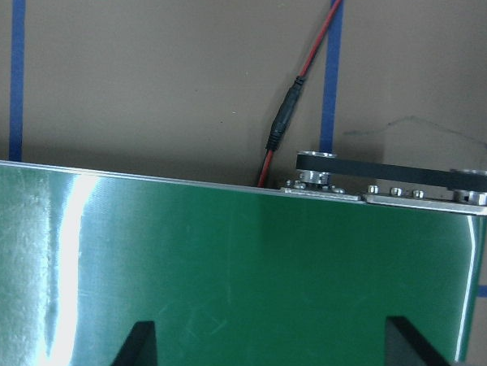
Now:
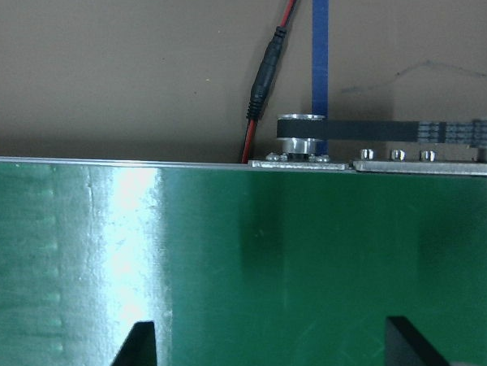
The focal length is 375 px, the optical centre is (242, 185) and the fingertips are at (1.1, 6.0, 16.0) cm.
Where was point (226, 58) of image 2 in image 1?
[252, 96]
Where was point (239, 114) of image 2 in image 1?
[259, 144]
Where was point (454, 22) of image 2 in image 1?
[434, 88]
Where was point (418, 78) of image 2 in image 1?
[404, 129]
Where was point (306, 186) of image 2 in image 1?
[326, 211]
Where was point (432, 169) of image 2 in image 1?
[423, 205]
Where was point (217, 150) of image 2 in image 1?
[239, 172]
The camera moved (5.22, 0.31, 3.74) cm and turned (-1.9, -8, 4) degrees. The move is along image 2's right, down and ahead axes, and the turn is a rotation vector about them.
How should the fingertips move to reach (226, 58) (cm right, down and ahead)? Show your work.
Match in image 1: (252, 96)
Lens distortion: small
Corrected for the turn = (252, 96) rotated by (1.9, 8, -4) degrees = (298, 79)
Parallax in x = 298 - 226 = 72 px
Pixels from centre = 298 - 242 = 56 px
Depth = (focal length * move right - pixels from centre * move ahead) / parallax = (375 * 5.22 - 56 * 3.74) / 72 = (1957.5 - 209.44) / 72 = 1748.06 / 72 = 24.3 cm
Right of the camera = (x - centre x) * depth / focal length = (226 - 242) * 24.3 / 375 = -1.0 cm
Down from the camera = (y - centre y) * depth / focal length = (58 - 185) * 24.3 / 375 = -8.2 cm
From the fingertips = (right, down, depth) - fingertips = (-1.0, -8.2, 24.3) - (1.1, 6.0, 16.0) = (-2.1, -14.2, 8.3) cm
Between the fingers? no
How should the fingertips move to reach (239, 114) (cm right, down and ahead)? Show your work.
Match in image 1: (259, 144)
Lens distortion: small
Corrected for the turn = (259, 144) rotated by (1.9, 8, -4) degrees = (309, 128)
Parallax in x = 309 - 239 = 70 px
Pixels from centre = 309 - 242 = 67 px
Depth = (focal length * move right - pixels from centre * move ahead) / parallax = (375 * 5.22 - 67 * 3.74) / 70 = (1957.5 - 250.58) / 70 = 1706.92 / 70 = 24.4 cm
Right of the camera = (x - centre x) * depth / focal length = (239 - 242) * 24.4 / 375 = -0.2 cm
Down from the camera = (y - centre y) * depth / focal length = (114 - 185) * 24.4 / 375 = -4.6 cm
From the fingertips = (right, down, depth) - fingertips = (-0.2, -4.6, 24.4) - (1.1, 6.0, 16.0) = (-1.3, -10.6, 8.4) cm
Between the fingers? no
